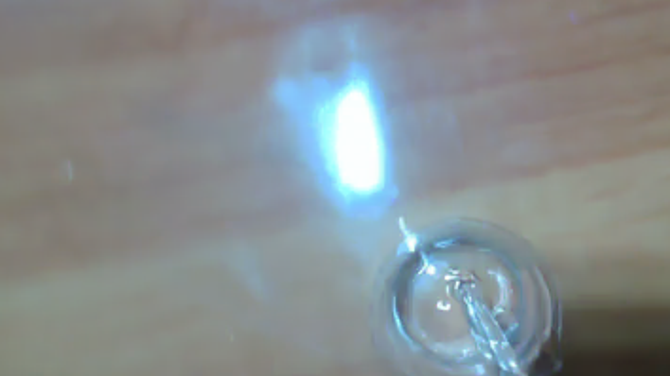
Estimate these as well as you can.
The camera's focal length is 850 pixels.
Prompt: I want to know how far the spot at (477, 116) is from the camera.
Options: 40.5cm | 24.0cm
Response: 40.5cm

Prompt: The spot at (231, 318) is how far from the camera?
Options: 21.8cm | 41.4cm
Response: 41.4cm

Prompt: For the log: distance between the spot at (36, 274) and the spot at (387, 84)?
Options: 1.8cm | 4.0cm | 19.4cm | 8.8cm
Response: 19.4cm

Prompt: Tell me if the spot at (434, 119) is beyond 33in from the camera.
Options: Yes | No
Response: No

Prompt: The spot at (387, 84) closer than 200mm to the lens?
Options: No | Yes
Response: No

